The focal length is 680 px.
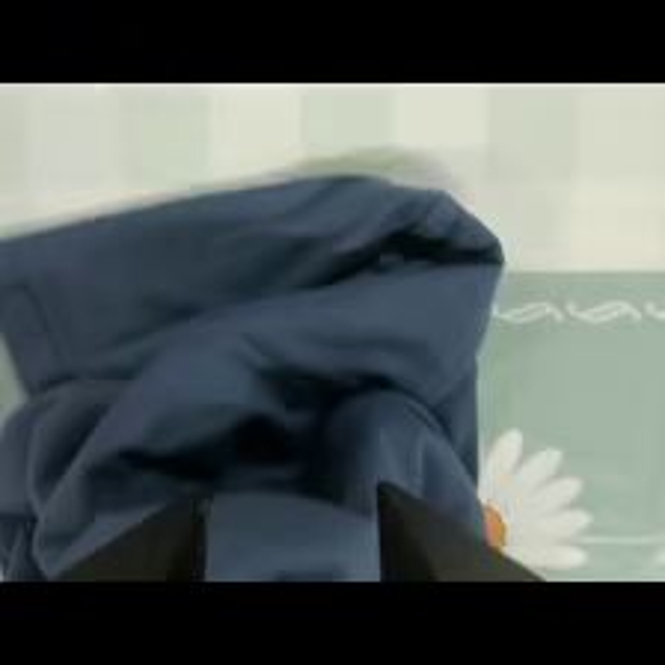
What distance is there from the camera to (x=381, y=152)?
0.312 metres

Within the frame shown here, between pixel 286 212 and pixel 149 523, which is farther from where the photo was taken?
pixel 286 212

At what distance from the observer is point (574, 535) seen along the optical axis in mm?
355

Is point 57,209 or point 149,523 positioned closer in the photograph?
point 149,523

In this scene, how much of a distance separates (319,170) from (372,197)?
2.9cm

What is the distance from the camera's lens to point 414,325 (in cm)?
30.1

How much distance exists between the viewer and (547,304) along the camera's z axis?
329 mm

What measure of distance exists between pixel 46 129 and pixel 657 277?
0.295 m

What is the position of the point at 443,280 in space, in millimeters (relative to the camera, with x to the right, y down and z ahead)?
(69, -40, 303)

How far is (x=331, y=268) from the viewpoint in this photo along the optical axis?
12.39 inches

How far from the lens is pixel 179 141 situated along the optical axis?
1.017 feet

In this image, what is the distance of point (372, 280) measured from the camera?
0.307 meters

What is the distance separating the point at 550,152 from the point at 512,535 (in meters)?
0.190

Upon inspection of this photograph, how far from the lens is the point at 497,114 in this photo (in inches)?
12.06

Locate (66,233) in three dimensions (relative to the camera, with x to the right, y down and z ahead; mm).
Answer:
(-104, -64, 319)

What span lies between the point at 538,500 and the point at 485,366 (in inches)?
3.07

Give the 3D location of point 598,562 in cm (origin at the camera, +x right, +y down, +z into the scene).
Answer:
(16.4, 10.2, 36.1)

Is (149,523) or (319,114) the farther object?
(319,114)

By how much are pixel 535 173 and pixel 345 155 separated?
0.288 ft

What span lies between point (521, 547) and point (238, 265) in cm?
20.6

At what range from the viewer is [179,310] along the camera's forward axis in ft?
1.059
